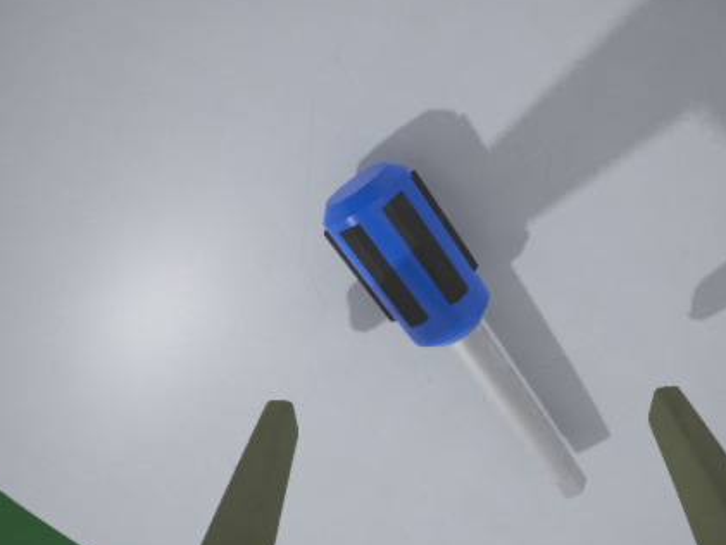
### Checking: how far is the screwdriver located at (437, 297) from my camera right now? Round it.
12 centimeters.

### Identify whichever of the surface at (485, 388) and the surface at (47, 540) lies farther from the camera.
The surface at (47, 540).

### Find the depth of the surface at (68, 23). Round it.
12 centimeters.

### please estimate depth for the surface at (390, 180)
Round it.
11 centimeters.

### Ranking the surface at (37, 363) and the surface at (16, 121) by distance from the camera, which comes out farther?
The surface at (37, 363).

### What's the distance from my viewpoint to the surface at (357, 468)? Round it.
17 centimeters.

### How far is it from the screwdriver located at (437, 297) over to the surface at (485, 388)? Round it.
3 centimeters.

